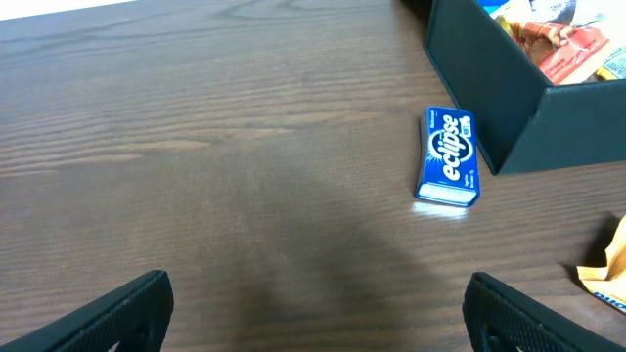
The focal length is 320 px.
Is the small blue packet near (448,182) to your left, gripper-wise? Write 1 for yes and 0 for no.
0
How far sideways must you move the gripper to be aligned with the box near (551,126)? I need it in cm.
right: 14.8 centimeters
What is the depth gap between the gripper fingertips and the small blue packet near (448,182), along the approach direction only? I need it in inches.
4.6 inches
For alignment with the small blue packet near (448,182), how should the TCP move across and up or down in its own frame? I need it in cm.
right: 8.9 centimeters, then down: 2.4 centimeters
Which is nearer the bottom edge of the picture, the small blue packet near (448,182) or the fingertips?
the fingertips
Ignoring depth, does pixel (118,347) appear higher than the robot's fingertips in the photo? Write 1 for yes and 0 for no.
0
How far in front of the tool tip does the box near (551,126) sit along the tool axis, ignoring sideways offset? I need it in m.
0.120 meters
